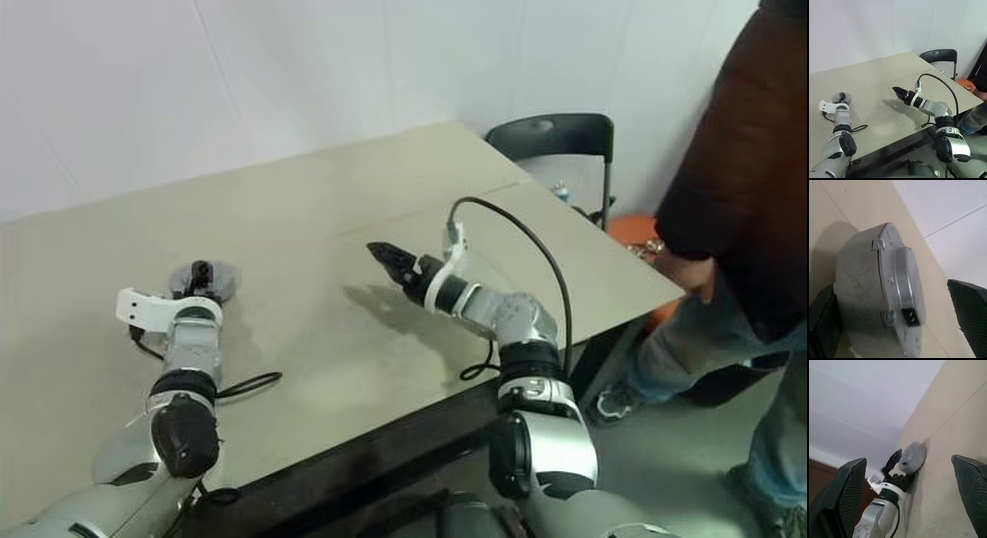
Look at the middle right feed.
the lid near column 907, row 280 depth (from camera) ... 3.0 inches.
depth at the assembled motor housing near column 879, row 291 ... 2.6 inches.
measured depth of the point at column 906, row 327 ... 3.1 inches.
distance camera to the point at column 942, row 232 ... 21.4 inches.
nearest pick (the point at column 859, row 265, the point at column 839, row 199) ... The point at column 859, row 265.
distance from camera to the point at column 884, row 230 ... 3.3 inches.
